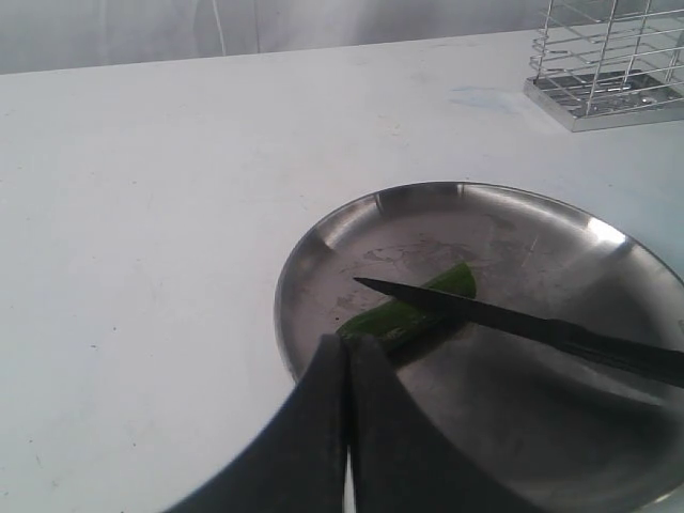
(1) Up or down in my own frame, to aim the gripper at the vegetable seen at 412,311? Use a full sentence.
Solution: In the tool frame, pointing straight at the vegetable seen at 412,311 requires the gripper to move down.
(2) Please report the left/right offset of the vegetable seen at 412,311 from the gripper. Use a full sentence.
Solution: The arm's lateral step to align the jaws with the vegetable seen at 412,311 is 4.0 centimeters to the right.
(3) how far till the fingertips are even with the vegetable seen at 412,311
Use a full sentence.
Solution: In the pointing direction, the distance still to close between the jaws and the vegetable seen at 412,311 is 17.1 centimeters.
